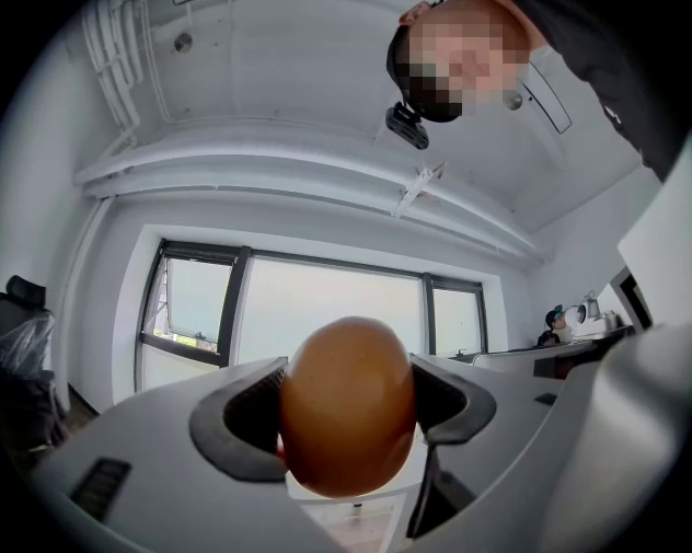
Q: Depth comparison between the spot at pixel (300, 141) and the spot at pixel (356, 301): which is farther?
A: The spot at pixel (356, 301).
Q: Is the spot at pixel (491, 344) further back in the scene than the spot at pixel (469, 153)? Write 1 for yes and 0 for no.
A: 1
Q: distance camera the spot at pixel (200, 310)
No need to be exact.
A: 1.16 metres.
